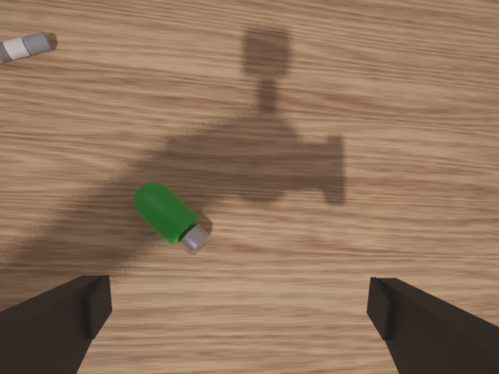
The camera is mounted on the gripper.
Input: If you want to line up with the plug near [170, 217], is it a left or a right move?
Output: left
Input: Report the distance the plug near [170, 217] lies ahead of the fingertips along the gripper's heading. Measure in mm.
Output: about 79 mm
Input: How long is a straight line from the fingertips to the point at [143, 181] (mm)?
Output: about 127 mm
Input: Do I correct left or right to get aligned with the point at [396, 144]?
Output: right
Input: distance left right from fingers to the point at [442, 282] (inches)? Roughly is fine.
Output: right: 5 in
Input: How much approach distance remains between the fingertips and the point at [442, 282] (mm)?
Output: about 104 mm
